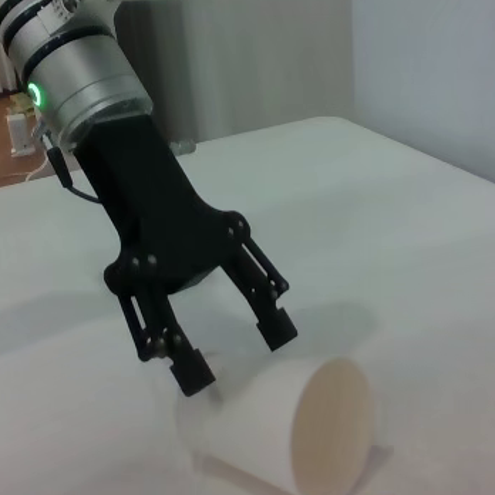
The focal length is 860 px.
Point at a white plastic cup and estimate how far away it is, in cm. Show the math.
Pixel: (289, 423)
Edge pixels: (252, 475), (308, 360)
Size in pixels = sqrt((308 - 252)^2 + (475 - 360)^2) = 128 px
True size ≈ 6.5 cm
Distance = focal length * true size / size in pixels = 860 * 6.5 / 128 = 43.7 cm
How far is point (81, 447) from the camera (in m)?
0.502
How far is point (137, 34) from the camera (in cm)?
201.0
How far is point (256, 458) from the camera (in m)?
0.439
